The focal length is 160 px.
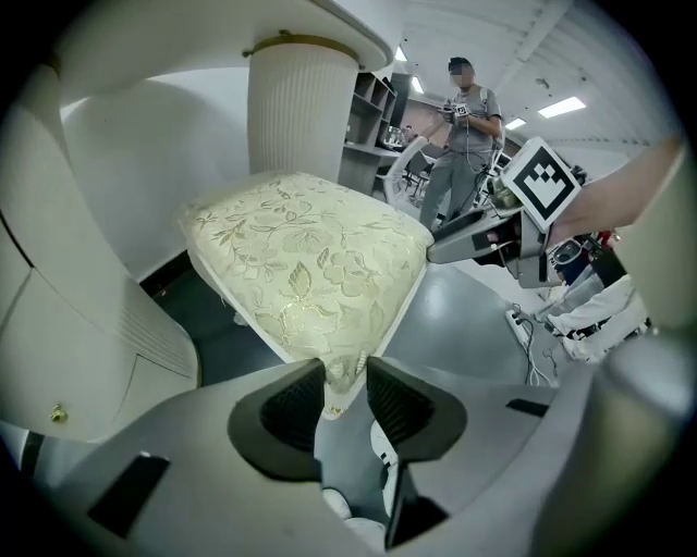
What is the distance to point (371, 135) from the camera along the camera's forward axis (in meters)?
1.179

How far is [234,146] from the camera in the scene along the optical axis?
46.6 cm

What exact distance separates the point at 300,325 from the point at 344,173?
1.150 meters

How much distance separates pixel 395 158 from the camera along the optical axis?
3.109ft

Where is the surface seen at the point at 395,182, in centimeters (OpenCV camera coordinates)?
(38.0, -73.6, 109.5)

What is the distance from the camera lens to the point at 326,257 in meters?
0.134

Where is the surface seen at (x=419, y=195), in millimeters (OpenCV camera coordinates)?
(1391, -1584, 2704)

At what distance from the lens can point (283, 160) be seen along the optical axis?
34.2 cm

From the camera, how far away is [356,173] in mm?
951

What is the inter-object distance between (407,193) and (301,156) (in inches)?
122.06

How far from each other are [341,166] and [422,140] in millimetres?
591

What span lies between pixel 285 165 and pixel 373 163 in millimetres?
733

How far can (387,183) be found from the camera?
0.993 m

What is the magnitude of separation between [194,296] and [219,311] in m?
0.145

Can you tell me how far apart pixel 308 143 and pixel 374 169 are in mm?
716

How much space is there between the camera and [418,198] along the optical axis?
2573 millimetres

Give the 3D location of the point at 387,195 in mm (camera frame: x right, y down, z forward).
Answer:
(292, -591, 1048)

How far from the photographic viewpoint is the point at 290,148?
31.9 centimetres
